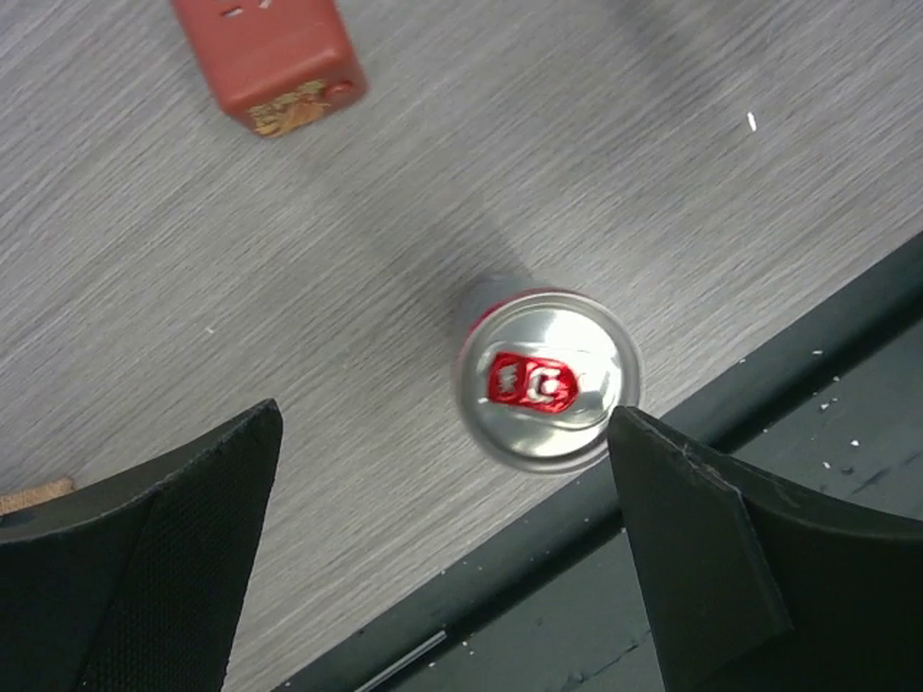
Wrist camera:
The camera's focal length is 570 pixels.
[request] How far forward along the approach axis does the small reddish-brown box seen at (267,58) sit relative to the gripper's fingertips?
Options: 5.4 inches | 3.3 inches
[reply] 5.4 inches
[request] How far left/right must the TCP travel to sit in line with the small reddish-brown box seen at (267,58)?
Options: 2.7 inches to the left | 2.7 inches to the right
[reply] 2.7 inches to the left
